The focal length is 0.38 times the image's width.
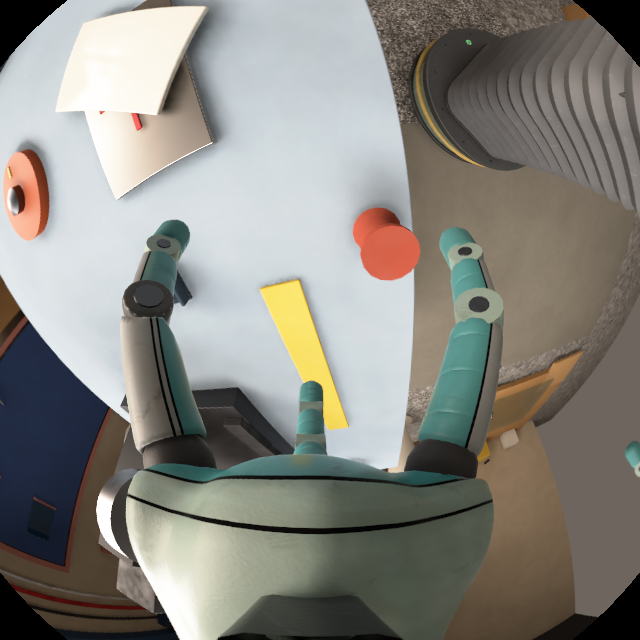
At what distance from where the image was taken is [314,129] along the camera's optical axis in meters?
0.175

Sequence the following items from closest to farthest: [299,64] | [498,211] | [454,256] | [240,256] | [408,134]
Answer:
[454,256] → [299,64] → [240,256] → [408,134] → [498,211]

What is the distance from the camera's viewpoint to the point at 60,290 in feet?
0.886

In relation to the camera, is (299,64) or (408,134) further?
(408,134)

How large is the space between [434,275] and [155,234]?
50.00 inches

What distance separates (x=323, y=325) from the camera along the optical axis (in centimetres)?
32.8

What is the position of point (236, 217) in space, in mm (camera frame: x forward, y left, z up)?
(230, 87, 106)

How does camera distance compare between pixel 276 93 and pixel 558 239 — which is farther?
pixel 558 239

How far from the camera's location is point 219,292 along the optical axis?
29.1 centimetres

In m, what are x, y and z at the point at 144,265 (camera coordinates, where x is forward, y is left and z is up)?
(0.073, 0.064, 0.020)

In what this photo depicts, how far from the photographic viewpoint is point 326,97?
154 mm

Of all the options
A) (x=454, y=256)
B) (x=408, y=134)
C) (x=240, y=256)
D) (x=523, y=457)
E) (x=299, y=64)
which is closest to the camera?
(x=454, y=256)

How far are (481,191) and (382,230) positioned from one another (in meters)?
1.092

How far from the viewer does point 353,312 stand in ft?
1.030

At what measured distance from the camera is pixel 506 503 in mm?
2102

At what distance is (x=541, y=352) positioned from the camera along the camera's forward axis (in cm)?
162.7

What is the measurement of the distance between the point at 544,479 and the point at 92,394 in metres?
6.446

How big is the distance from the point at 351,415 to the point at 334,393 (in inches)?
4.29

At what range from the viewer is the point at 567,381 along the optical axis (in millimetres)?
2132

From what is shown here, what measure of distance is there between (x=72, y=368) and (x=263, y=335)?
64.0 centimetres

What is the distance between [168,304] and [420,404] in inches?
90.88

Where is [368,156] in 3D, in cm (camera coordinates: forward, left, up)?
(19.1, -4.5, 15.3)

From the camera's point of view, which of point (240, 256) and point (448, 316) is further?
point (448, 316)
